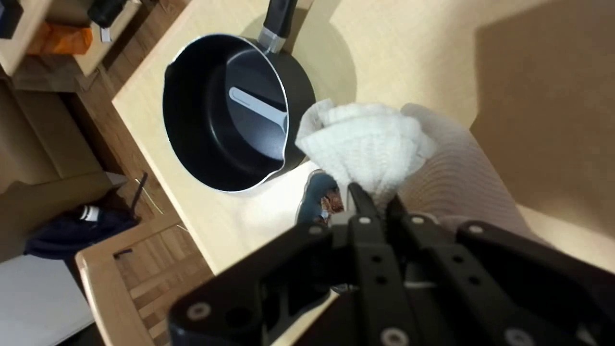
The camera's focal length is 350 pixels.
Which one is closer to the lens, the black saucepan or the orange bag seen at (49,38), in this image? black saucepan
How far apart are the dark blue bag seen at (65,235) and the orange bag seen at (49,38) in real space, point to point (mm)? 864
